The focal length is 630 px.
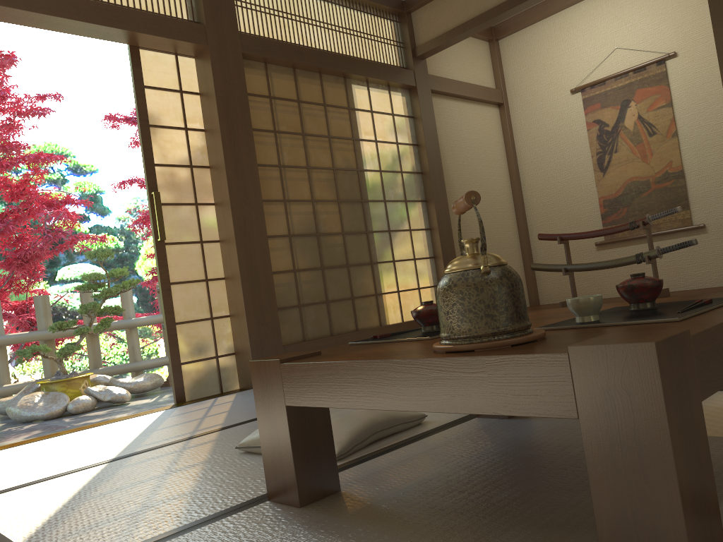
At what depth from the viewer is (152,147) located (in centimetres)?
392

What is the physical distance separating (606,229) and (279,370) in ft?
13.6

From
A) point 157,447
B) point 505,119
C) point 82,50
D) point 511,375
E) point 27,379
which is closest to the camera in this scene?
point 511,375

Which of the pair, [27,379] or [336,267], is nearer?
[336,267]

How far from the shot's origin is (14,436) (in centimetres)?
412

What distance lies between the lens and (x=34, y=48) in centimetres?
947

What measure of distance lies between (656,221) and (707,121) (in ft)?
2.94

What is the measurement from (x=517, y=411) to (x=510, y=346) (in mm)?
145

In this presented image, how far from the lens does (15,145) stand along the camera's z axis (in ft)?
18.6

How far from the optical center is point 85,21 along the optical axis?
3.52 meters

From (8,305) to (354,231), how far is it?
13.8 feet

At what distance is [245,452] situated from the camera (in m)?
2.14

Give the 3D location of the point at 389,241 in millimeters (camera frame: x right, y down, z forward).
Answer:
(227, -239, 5106)

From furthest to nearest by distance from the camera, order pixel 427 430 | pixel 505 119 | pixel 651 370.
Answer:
pixel 505 119 → pixel 427 430 → pixel 651 370

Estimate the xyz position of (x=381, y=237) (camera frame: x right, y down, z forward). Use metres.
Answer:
(0.16, -0.27, 5.05)

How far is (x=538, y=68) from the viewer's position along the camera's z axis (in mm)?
6182

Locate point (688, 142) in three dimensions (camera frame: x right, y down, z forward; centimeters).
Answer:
(274, -107, 525)

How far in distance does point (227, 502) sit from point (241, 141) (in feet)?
9.71

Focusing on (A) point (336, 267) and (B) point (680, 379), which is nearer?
(B) point (680, 379)

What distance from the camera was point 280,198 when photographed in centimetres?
441

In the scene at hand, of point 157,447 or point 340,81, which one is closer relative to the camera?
point 157,447

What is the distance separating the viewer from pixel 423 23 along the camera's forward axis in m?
5.46

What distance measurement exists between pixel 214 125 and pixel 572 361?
3558 mm
